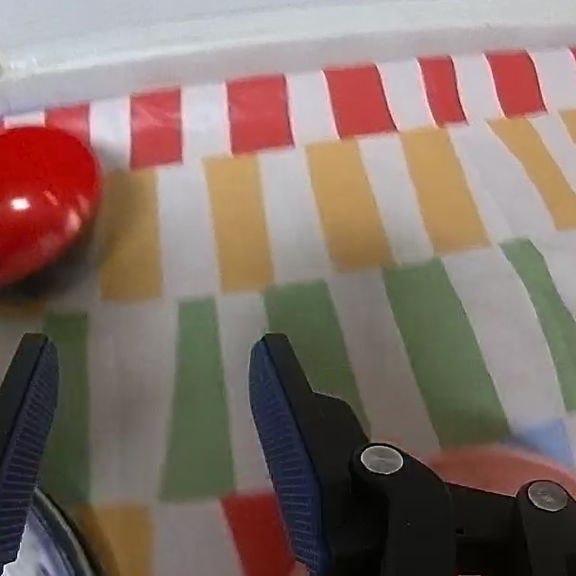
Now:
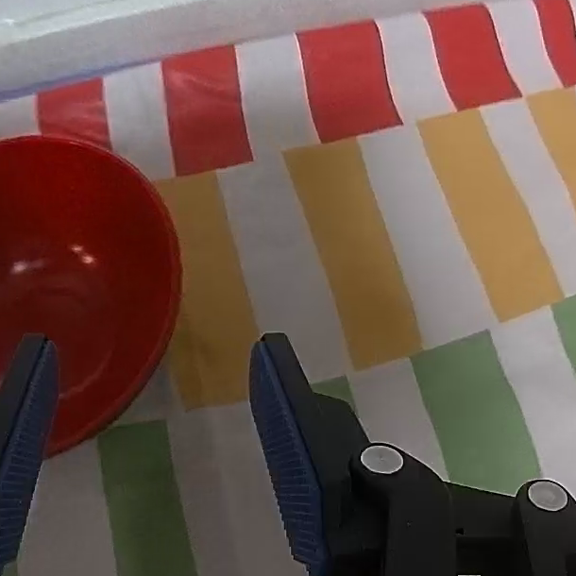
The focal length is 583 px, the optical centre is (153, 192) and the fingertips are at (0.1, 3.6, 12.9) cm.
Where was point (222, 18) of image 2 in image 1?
[176, 69]
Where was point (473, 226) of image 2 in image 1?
[331, 215]
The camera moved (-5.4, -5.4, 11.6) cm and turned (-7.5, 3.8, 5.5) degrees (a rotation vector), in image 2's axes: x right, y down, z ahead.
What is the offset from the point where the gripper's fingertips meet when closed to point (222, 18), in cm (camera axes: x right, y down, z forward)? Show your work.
In image 1: (176, 69)
Lens distortion: small
With the camera's turn undone = (176, 69) rotated by (7.5, -3.8, -5.5) degrees = (121, -13)
Shift in x = 121 - 222 = -101 px
Pixels from centre = 121 - 153 = -32 px
Depth = (focal length × move right - pixels from centre × move ahead) / shift = (583 × (-5.4) - (-32) × 11.6) / (-101) = (-3148.2 - (-371.2)) / (-101) = -2777 / (-101) = 27.5 cm
Right of the camera ≈ 3.4 cm
Down from the camera ≈ -8.5 cm
From the fingertips = (right, down, depth) - fingertips = (3.4, -8.5, 27.5) - (0.1, 3.6, 12.9) = (3.3, -12.1, 14.6) cm
Between the fingers? no
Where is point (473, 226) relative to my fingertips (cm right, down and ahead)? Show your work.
In image 1: (331, 215)
Lens distortion: too large to triangulate
Estimated depth ≈ 22.0 cm
Right of the camera ≈ 13.6 cm
Down from the camera ≈ 1.4 cm
From the fingertips = (right, down, depth) - fingertips = (13.6, 1.4, 22.0) - (0.1, 3.6, 12.9) = (13.5, -2.2, 9.1) cm
Between the fingers? no
